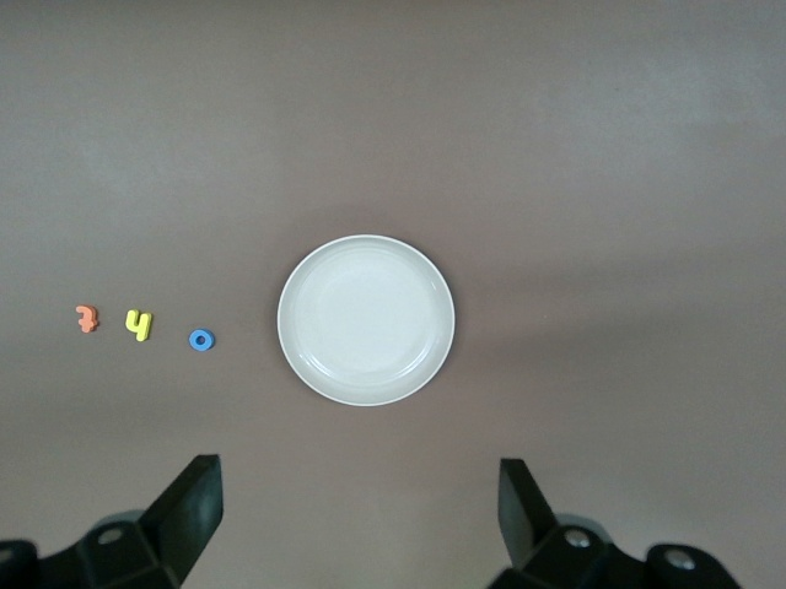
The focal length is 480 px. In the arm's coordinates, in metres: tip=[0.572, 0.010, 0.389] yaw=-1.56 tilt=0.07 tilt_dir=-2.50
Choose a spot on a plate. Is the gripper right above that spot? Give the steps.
Plate: pixel (366, 315)
Going straight down, the gripper lands at: (369, 291)
Offset right in the picture ~ -0.004 m
Offset up in the picture ~ -0.029 m
Picture right, in the arm's axes = (cos(yaw), sin(yaw)) = (cos(-1.56), sin(-1.56)) = (0.011, -1.000)
Picture up, in the arm's axes = (-sin(yaw), cos(yaw)) = (1.000, 0.011)
Move = offset right * picture right + offset up * picture up = -0.004 * (0.011, -1.000) + (-0.029) * (1.000, 0.011) = (-0.029, 0.004) m
New position = tip + move = (0.572, 0.010) + (-0.029, 0.004) = (0.543, 0.014) m
Distance to move = sqrt((-0.029)**2 + 0.004**2) = 0.029 m
Lined up (within 0.02 m)? 0.029 >= 0.02, so no
